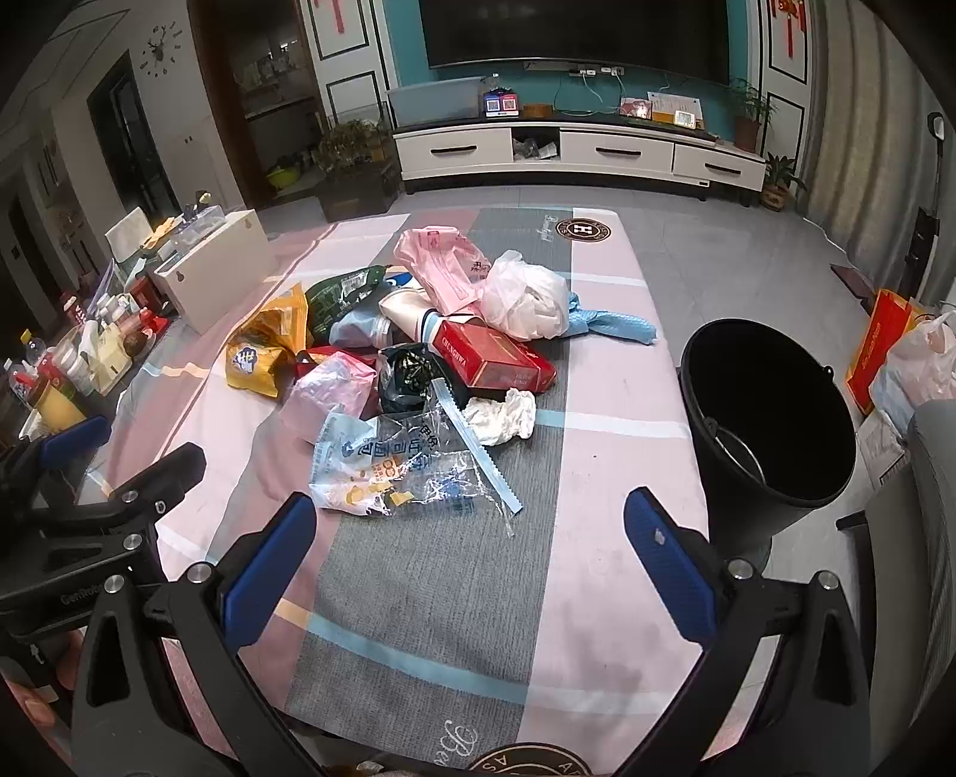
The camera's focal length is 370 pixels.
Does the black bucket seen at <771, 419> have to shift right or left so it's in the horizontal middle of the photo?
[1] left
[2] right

1

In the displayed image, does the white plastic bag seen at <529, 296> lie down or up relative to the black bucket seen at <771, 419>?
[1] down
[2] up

2

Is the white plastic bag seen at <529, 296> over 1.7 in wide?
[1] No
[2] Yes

2

